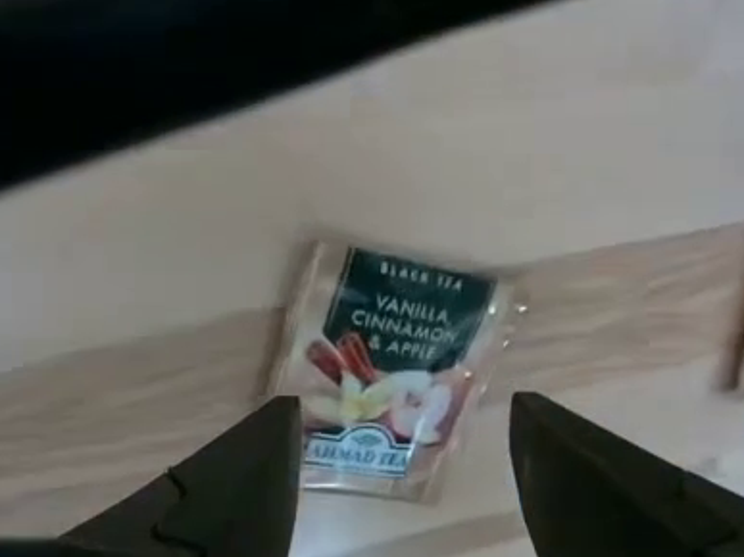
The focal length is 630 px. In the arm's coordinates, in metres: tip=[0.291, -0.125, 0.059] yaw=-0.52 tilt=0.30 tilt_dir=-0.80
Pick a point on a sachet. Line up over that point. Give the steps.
Sachet: pixel (391, 365)
Spot straight below the gripper: (322, 292)
Offset right in the picture ≈ 0.018 m
Offset up in the picture ≈ -0.024 m
Picture right, in the arm's axes = (cos(yaw), sin(yaw)) = (cos(-0.52), sin(-0.52)) = (0.868, -0.497)
Picture up, in the arm's axes = (-sin(yaw), cos(yaw)) = (0.497, 0.868)
Move = offset right × picture right + offset up × picture up = 0.018 × (0.868, -0.497) + (-0.024) × (0.497, 0.868) = (0.004, -0.030) m
New position = tip + move = (0.291, -0.125) + (0.004, -0.030) = (0.295, -0.155) m
Length of the move = √(0.004² + (-0.030)²) = 0.030 m
Already lined up (within 0.02 m)? 0.030 ≥ 0.02, so no
